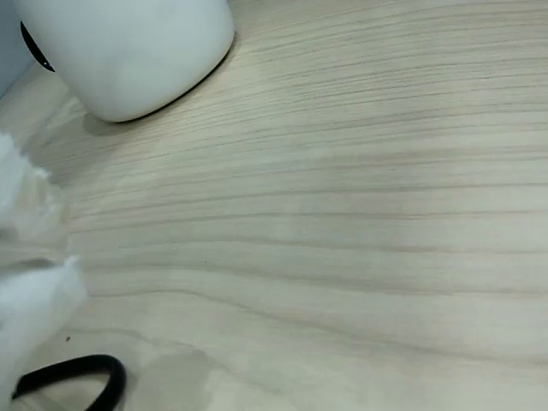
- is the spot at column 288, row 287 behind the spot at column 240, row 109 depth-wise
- no
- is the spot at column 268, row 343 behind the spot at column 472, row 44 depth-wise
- no
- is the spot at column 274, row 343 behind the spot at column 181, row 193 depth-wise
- no
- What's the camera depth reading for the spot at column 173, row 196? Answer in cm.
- 15.1 cm
